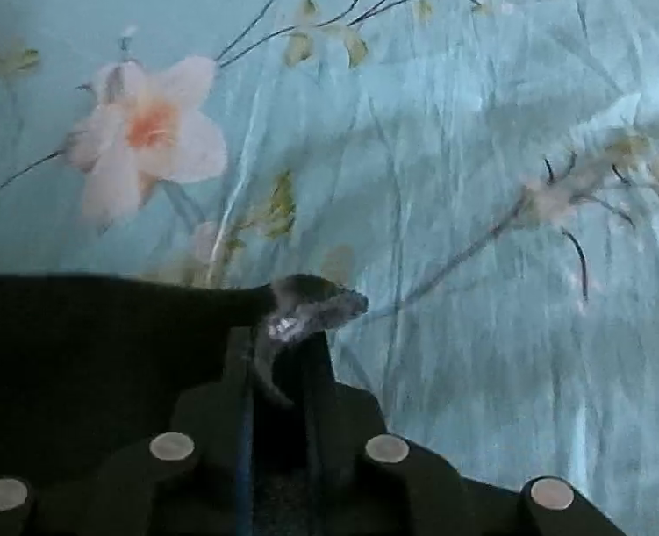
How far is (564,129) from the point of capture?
21.9 centimetres

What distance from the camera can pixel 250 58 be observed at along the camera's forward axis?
0.28m

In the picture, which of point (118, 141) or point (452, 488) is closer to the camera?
point (452, 488)

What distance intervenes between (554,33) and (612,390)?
0.18 meters

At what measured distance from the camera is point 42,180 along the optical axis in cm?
28.1

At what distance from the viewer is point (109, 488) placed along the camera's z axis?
69 millimetres

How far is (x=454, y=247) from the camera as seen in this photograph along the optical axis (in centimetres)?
19.9

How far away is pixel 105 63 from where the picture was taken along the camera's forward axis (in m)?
0.31

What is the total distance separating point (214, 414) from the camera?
0.294 feet

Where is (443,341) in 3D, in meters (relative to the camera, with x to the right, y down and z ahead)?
(0.039, 0.025, 0.181)

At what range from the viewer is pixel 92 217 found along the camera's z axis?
263mm

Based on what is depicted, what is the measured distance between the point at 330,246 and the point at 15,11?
0.36 metres

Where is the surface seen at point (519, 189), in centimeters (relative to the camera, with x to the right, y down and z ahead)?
(7.6, -3.0, 20.6)

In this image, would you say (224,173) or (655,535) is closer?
(655,535)

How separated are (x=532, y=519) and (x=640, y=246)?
143 mm

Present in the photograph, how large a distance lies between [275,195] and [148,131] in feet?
0.31

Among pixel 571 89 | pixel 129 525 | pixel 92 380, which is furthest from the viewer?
pixel 571 89

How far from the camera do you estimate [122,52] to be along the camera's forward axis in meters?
0.31

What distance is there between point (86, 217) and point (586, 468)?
0.25m

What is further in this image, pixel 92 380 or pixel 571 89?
pixel 571 89

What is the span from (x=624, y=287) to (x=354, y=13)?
200 mm

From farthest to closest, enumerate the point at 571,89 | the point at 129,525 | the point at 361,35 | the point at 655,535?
the point at 361,35
the point at 571,89
the point at 655,535
the point at 129,525

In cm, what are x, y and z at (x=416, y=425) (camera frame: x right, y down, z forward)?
(2.8, 5.1, 16.7)
